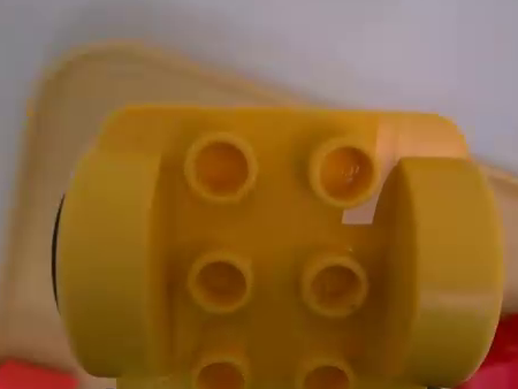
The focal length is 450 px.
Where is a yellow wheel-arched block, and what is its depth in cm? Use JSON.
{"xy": [440, 279], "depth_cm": 5.6}
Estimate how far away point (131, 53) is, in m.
0.17
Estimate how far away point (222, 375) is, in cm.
6.8
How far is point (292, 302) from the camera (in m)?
0.07
